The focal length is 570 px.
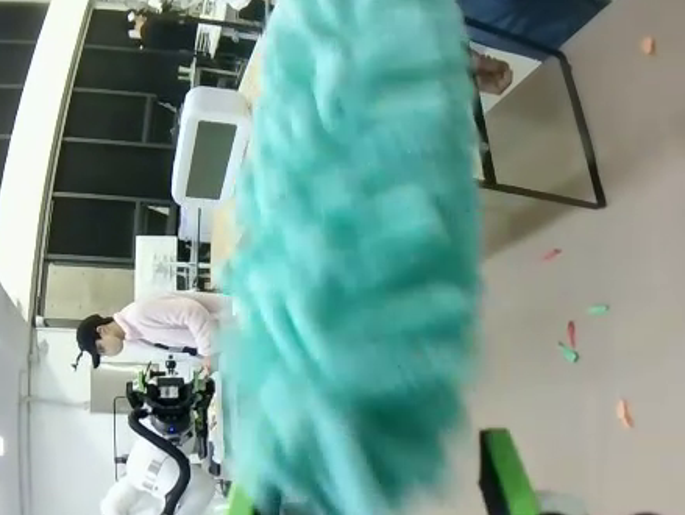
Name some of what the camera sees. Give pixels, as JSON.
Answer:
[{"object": "duster", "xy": [351, 220]}]

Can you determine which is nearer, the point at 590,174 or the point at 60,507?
the point at 590,174

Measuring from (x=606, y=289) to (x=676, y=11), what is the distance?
11.70 inches

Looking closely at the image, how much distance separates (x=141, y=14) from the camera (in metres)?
5.271

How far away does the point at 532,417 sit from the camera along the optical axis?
0.626 meters

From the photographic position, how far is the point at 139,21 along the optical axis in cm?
537.6

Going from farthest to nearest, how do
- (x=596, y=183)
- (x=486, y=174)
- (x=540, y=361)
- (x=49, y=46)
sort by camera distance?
(x=49, y=46) → (x=540, y=361) → (x=596, y=183) → (x=486, y=174)

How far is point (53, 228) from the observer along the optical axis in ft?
16.509

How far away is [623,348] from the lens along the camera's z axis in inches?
19.99

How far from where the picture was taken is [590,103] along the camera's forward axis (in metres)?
0.568

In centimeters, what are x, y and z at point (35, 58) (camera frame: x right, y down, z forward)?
(-315.8, -208.5, 494.7)

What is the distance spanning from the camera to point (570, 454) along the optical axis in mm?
560

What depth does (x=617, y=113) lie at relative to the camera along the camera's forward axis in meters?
0.530

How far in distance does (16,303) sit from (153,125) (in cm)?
222.8

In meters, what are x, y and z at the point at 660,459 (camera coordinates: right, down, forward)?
(0.299, 0.186, 0.444)

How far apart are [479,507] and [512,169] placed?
1.514 ft

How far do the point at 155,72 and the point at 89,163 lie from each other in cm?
117.9
